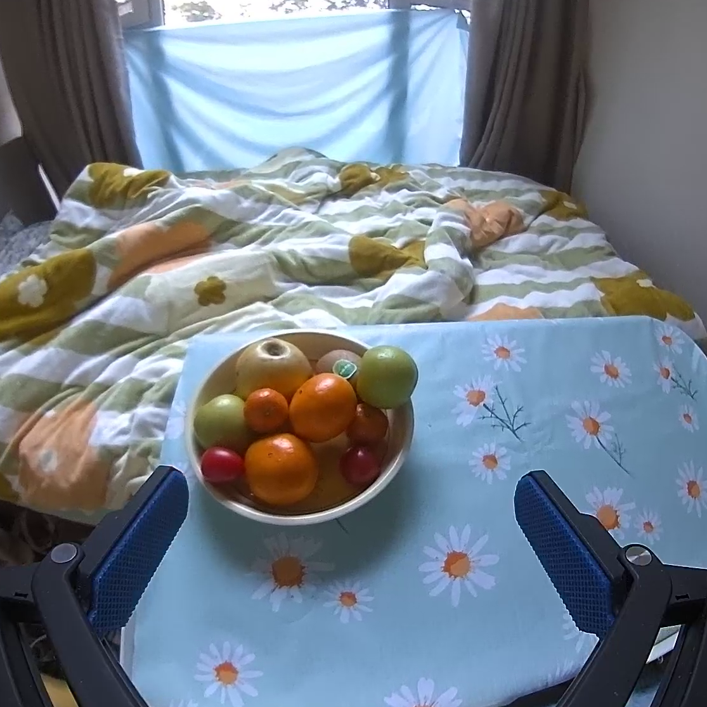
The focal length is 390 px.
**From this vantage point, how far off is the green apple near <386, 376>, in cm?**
It's 31.5 cm away.

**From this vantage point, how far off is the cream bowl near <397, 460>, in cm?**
It's 29.8 cm away.

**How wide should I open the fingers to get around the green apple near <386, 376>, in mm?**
I'd say 50 mm.

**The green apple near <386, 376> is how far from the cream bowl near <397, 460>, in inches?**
2.7 in or so.

